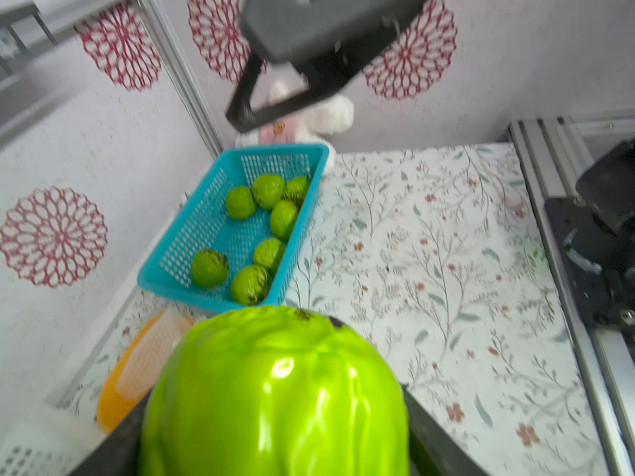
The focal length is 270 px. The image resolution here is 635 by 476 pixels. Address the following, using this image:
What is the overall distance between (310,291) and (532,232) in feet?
1.144

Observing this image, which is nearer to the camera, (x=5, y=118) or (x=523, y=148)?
(x=5, y=118)

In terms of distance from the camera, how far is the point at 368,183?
58.3 centimetres

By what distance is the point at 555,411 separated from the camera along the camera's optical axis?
1.057 feet

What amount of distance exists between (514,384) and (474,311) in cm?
8.4

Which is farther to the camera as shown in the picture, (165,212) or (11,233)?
(165,212)

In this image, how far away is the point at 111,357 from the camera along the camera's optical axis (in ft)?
1.446

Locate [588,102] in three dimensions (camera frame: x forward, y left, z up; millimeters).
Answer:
(569, -497, 238)

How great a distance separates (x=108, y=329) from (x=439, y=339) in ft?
1.973

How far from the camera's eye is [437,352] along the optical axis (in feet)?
1.216

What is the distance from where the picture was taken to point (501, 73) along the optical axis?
21.45 inches

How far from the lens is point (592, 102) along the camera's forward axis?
1.870ft

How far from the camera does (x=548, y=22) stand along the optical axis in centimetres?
48.4

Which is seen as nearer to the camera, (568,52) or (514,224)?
(514,224)

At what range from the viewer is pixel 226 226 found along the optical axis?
589mm

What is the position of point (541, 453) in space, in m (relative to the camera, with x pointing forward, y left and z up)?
(0.304, -0.221, -0.202)

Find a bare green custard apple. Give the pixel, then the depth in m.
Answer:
[276,387], 0.054 m

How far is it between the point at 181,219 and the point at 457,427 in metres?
0.509

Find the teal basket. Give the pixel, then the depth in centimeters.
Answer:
(207, 223), 54.7 centimeters
